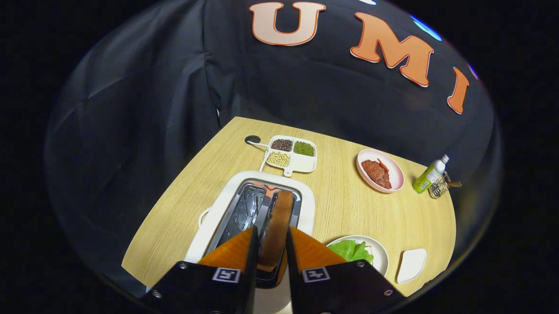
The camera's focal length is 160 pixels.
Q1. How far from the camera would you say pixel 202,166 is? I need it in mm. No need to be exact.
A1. Approximately 406 mm.

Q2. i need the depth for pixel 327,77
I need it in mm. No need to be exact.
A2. Roughly 537 mm from the viewpoint.

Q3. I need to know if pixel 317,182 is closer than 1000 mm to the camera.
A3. Yep.

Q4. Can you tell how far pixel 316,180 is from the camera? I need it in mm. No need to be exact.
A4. About 418 mm from the camera.

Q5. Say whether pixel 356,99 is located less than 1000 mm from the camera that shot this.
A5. Yep.

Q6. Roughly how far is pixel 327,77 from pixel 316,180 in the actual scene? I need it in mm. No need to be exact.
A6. That's roughly 463 mm.

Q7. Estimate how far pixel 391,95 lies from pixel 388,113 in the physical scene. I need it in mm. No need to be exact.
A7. Close to 93 mm.

